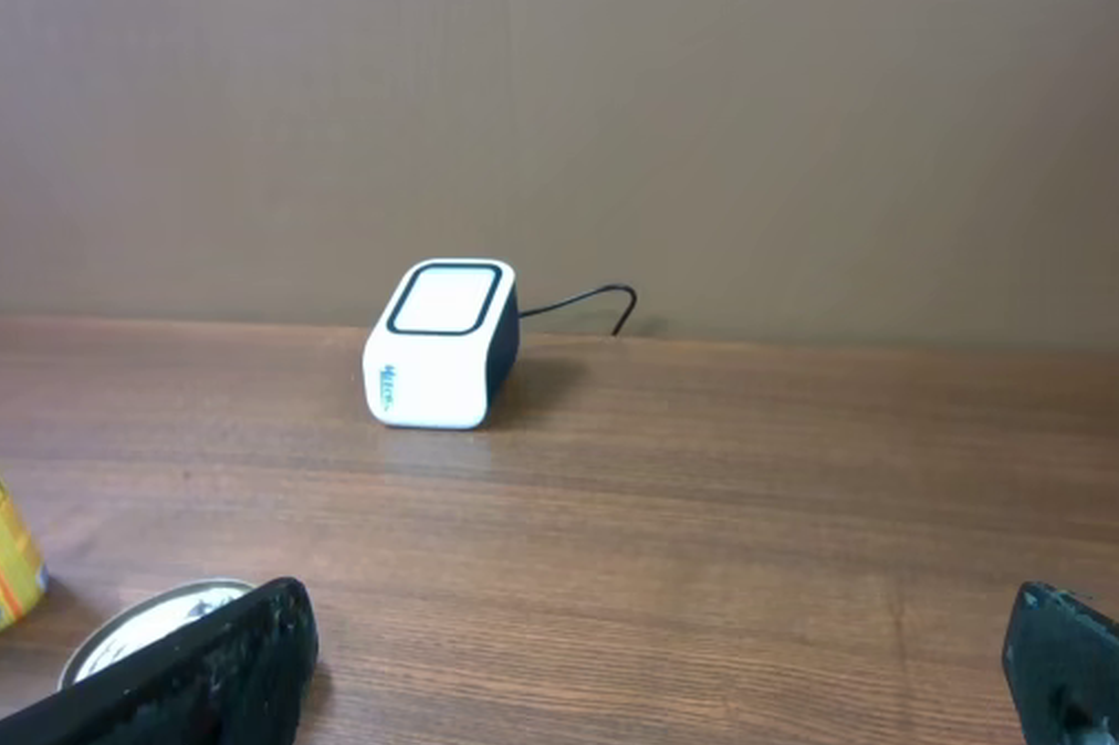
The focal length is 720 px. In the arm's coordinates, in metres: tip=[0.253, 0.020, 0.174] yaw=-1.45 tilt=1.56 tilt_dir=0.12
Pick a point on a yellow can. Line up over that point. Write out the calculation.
Yellow can: pixel (1, 562)
Where the gripper would land: below the image
Error right in the image ≈ -0.317 m
Error up in the image ≈ 0.190 m
Image right, in the arm's axes = (cos(yaw), sin(yaw)) = (cos(-1.45), sin(-1.45)) = (0.121, -0.993)
Image up, in the arm's axes = (-sin(yaw), cos(yaw)) = (0.993, 0.121)
Move = error right × image right + error up × image up = -0.317 × (0.121, -0.993) + 0.190 × (0.993, 0.121) = (0.150, 0.338) m
New position = tip + move = (0.253, 0.020) + (0.150, 0.338) = (0.403, 0.358) m
Length of the move = √(0.150² + 0.338²) = 0.370 m
Already lined up (within 0.02 m)? 0.370 ≥ 0.02, so no
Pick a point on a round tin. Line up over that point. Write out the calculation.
Round tin: pixel (178, 606)
Where the gripper would land: below the image
Error right in the image ≈ -0.214 m
Error up in the image ≈ 0.161 m
Image right, in the arm's axes = (cos(yaw), sin(yaw)) = (cos(-1.45), sin(-1.45)) = (0.121, -0.993)
Image up, in the arm's axes = (-sin(yaw), cos(yaw)) = (0.993, 0.121)
Move = error right × image right + error up × image up = -0.214 × (0.121, -0.993) + 0.161 × (0.993, 0.121) = (0.134, 0.232) m
New position = tip + move = (0.253, 0.020) + (0.134, 0.232) = (0.387, 0.252) m
Length of the move = √(0.134² + 0.232²) = 0.268 m
Already lined up (within 0.02 m)? 0.268 ≥ 0.02, so no
